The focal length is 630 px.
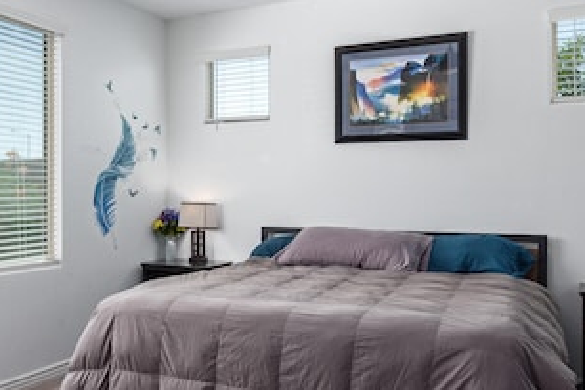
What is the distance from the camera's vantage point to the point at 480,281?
3.61 metres

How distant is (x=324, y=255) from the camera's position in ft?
13.8

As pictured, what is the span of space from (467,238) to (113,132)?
2.64m

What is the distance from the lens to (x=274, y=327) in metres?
2.54

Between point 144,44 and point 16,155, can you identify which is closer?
point 16,155

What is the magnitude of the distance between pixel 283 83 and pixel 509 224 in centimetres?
197

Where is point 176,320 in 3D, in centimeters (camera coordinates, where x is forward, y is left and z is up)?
(269, 51, -54)

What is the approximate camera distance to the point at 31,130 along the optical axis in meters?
4.02

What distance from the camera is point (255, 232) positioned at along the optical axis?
5107 mm

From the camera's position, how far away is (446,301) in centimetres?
294

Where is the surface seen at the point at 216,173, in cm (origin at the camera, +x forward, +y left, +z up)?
(525, 64, 18)

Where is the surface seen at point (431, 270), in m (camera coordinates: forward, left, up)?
(4.07, -0.85, -0.47)

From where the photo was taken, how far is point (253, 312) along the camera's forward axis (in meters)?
2.62

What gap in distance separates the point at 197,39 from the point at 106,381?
3398 mm

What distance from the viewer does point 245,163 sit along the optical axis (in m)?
5.15

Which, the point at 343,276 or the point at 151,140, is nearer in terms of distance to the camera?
the point at 343,276

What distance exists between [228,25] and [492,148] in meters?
2.33

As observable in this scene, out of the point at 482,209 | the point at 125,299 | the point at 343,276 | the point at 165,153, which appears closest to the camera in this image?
the point at 125,299

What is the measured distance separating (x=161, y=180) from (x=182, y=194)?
0.70 ft

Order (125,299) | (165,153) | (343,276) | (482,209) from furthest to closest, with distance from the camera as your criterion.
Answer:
1. (165,153)
2. (482,209)
3. (343,276)
4. (125,299)

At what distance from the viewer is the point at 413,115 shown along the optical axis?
4617 mm

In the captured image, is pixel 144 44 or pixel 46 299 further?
pixel 144 44

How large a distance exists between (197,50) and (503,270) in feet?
9.94
